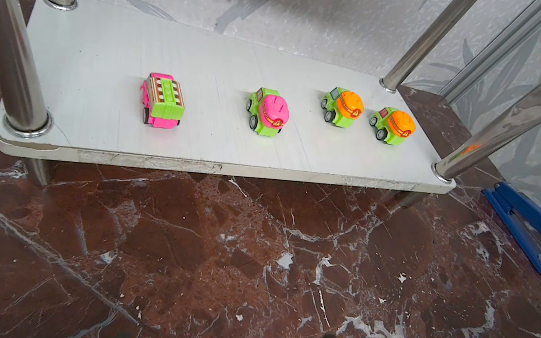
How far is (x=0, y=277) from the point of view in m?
0.19

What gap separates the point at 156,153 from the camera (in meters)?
0.24

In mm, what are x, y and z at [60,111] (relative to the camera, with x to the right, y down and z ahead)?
(-165, -42, 219)

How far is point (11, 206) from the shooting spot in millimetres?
221

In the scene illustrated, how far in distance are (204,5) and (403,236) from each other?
17.68 inches

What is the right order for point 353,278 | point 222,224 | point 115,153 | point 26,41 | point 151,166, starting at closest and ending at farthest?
1. point 26,41
2. point 115,153
3. point 151,166
4. point 222,224
5. point 353,278

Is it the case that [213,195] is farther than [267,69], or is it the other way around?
[267,69]

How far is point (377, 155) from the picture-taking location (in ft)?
1.27

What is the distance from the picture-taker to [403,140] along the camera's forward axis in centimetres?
40.1

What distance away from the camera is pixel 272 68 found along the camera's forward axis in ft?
1.29

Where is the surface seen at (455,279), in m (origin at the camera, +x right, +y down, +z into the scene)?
(0.237, 0.136, 0.428)

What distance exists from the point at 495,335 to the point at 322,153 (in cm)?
30.2

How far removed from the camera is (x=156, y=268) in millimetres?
251

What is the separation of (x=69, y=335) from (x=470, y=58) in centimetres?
90.2

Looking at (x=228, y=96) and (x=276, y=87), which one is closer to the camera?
(x=228, y=96)

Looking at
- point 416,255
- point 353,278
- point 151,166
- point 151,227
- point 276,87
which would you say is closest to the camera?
point 151,166

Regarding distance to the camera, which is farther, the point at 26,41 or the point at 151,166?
the point at 151,166

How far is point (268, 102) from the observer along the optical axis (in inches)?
11.49

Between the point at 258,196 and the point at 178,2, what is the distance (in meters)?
0.34

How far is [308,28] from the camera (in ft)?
1.95

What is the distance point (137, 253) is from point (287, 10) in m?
0.47

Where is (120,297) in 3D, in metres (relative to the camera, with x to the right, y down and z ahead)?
(-0.120, 0.096, 0.225)

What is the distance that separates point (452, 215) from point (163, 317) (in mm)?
463
